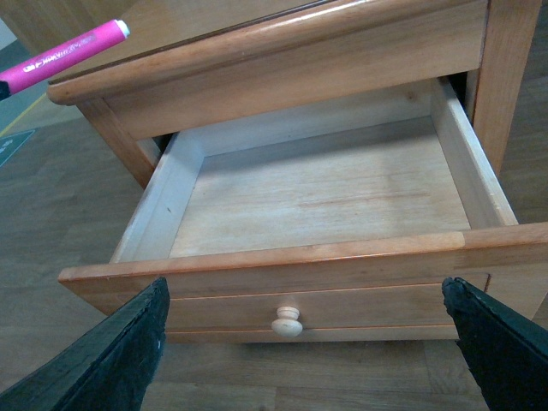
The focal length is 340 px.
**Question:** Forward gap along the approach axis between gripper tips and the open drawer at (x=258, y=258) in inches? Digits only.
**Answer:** 4.6

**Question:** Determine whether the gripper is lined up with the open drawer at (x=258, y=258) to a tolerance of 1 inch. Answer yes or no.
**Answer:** no

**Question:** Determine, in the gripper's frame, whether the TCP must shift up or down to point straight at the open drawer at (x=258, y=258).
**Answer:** down

